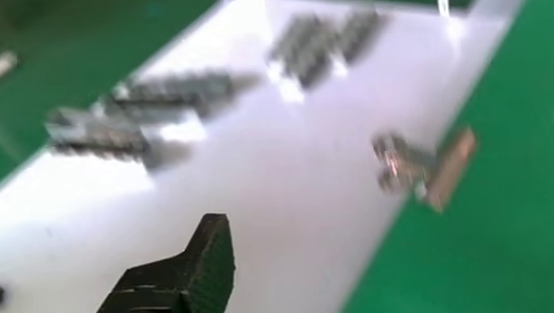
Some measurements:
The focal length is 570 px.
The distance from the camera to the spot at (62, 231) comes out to 566 mm.
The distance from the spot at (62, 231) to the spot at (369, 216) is 292 mm.
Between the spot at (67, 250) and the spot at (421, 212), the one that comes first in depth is the spot at (421, 212).
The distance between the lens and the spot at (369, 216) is 477 mm.
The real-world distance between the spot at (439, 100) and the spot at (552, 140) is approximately 209 mm.
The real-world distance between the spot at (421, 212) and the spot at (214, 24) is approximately 518 mm.
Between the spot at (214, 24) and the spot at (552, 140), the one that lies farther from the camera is the spot at (214, 24).
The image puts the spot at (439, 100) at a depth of 562 mm.
